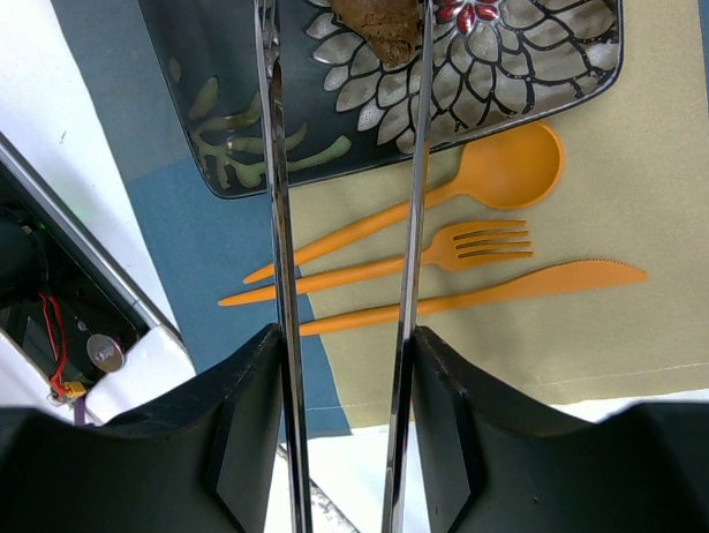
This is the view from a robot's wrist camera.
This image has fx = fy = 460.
**Please tell me the depth of the spot at pixel column 306, row 331 as seen from the camera. Use millimeters. No need to be exact. Spell it out.**
two hundred fifty-nine millimetres

**What's the z-distance of the plate seen at column 225, row 87 from the camera? Use millimeters. No need to be exact. Spell it out.**
two hundred twenty millimetres

**Which one is deeper in the image, the spot at pixel column 522, row 488 or the spot at pixel column 412, row 94?**
the spot at pixel column 412, row 94

